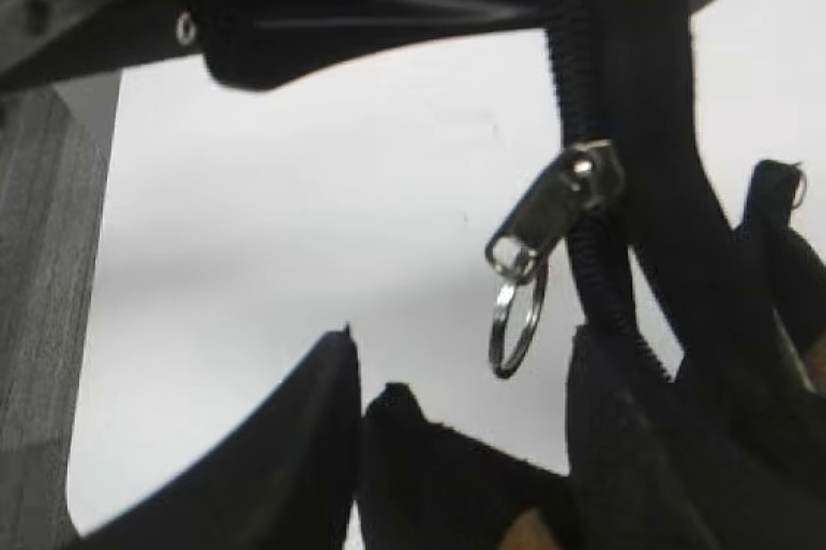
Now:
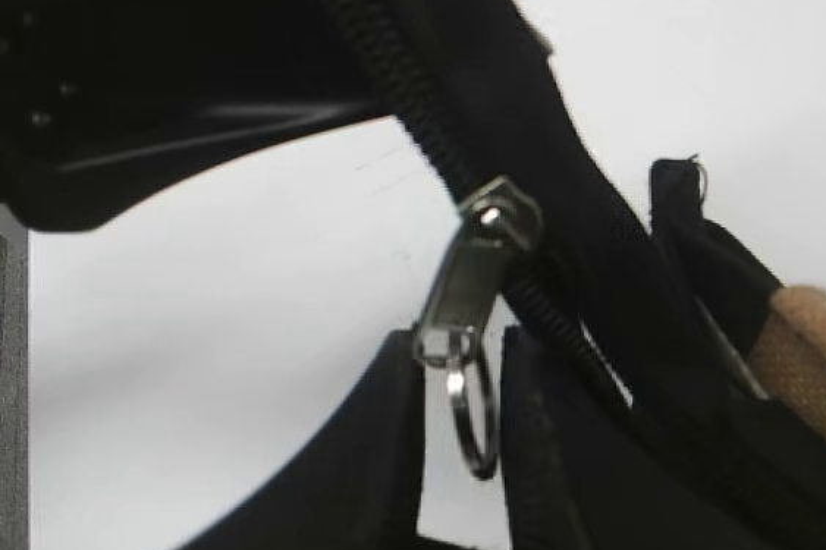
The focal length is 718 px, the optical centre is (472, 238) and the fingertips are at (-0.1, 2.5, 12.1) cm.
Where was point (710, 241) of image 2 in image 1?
[797, 242]
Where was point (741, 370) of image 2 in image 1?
[796, 366]
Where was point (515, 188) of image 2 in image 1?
[614, 154]
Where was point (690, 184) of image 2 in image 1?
[788, 188]
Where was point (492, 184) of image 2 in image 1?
[597, 142]
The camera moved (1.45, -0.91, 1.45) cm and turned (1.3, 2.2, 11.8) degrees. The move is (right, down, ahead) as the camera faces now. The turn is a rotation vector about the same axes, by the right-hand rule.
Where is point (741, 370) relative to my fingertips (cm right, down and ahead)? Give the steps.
Match in image 1: (796, 366)
Lens distortion: small
Corrected for the turn = (796, 366) rotated by (-1.3, -2.2, -11.8) degrees = (785, 315)
Disparity in y = 315 - 370 = -55 px
Pixels from centre = 315 - 238 = 77 px
Depth = (focal length · move down - pixels from centre · move ahead) / disparity = (718 · (-0.91) - 77 · 1.45) / (-55) = (-653.38 - 111.65) / (-55) = -765.03 / (-55) = 13.9 cm
Right of the camera = (x - centre x) · depth / focal length = (741 - 472) · 13.9 / 718 = 5.2 cm
Down from the camera = (y - centre y) · depth / focal length = (370 - 238) · 13.9 / 718 = 2.6 cm
Offset = (right, down, depth) - fingertips = (5.2, 2.6, 13.9) - (-0.1, 2.5, 12.1) = (5.3, 0.1, 1.8) cm
If I closed now, would that point be between the fingertips? no
